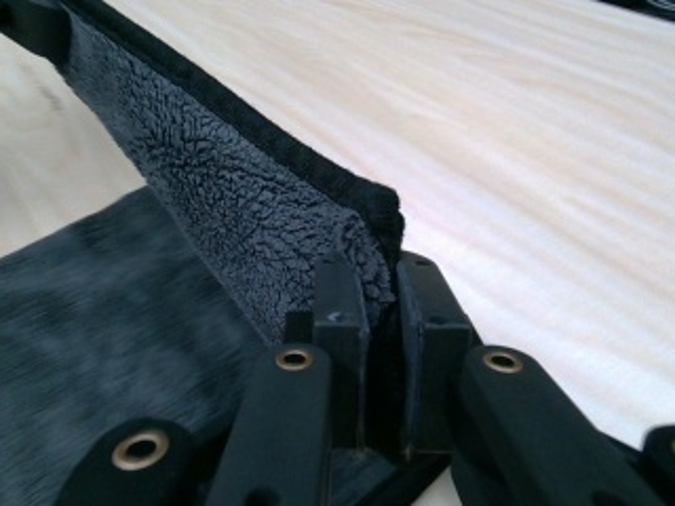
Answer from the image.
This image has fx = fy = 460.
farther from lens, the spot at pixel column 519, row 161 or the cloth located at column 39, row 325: The spot at pixel column 519, row 161
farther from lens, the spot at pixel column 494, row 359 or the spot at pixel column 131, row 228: The spot at pixel column 131, row 228
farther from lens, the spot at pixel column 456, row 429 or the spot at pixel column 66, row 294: The spot at pixel column 66, row 294
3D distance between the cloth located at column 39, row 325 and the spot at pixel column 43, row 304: 1.0 cm
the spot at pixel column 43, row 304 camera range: 20.1 cm
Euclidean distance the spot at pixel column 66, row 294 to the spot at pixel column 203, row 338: 7.1 cm
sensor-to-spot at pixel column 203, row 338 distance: 18.7 cm
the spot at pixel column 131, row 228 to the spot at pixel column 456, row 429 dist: 19.5 cm
